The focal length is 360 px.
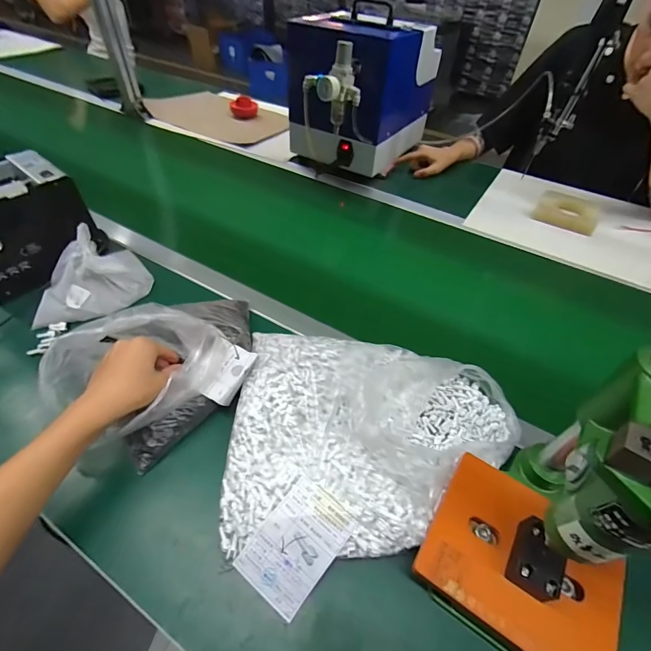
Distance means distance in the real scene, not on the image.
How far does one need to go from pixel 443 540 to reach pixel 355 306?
1020mm

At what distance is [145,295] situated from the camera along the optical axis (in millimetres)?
599

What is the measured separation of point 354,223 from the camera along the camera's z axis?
1.20 metres

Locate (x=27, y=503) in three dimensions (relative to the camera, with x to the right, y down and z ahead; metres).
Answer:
(-0.261, 0.157, 0.321)

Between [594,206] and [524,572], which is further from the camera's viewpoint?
[594,206]

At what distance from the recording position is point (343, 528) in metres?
0.35

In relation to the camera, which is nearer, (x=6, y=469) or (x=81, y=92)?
(x=6, y=469)

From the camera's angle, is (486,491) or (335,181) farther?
(335,181)

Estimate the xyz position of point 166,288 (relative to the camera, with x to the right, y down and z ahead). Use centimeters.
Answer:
(-26.8, -6.2, 61.9)

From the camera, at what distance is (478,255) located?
3.571 ft

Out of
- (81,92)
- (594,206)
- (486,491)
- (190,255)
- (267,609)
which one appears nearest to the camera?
(267,609)

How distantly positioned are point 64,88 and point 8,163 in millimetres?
1466

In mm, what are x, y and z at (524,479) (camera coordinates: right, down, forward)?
(221, 171, 395)

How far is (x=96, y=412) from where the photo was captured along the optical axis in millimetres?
365

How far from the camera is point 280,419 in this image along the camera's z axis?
41.2cm

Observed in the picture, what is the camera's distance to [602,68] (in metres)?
0.84

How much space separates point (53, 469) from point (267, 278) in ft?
3.31

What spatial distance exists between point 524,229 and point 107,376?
32.62 inches

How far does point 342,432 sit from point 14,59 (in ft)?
6.44

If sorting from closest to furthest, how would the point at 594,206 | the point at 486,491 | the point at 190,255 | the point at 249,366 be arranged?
1. the point at 486,491
2. the point at 249,366
3. the point at 594,206
4. the point at 190,255

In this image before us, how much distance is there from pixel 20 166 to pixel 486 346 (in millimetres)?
1154

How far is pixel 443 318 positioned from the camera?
3.915ft

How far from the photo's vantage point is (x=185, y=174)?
1234 millimetres
